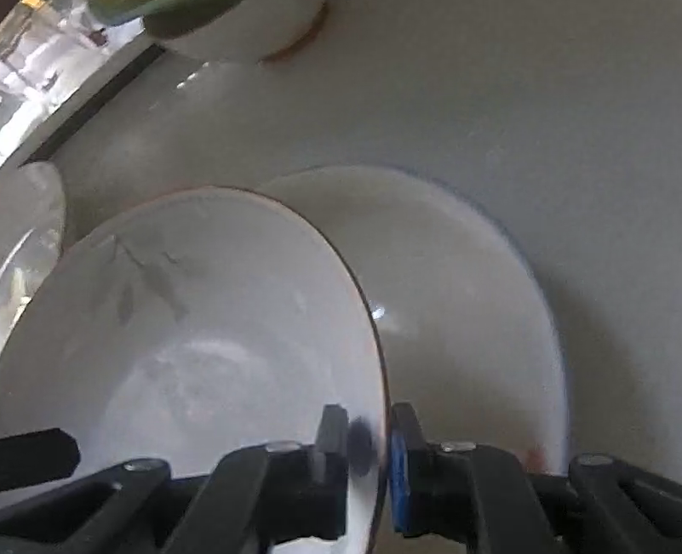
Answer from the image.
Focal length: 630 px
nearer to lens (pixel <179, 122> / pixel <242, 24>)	pixel <242, 24>
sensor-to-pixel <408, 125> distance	27.7 cm
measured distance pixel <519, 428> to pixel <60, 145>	42.0 cm
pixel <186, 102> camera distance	38.0 cm
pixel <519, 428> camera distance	17.9 cm
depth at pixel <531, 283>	17.8 cm
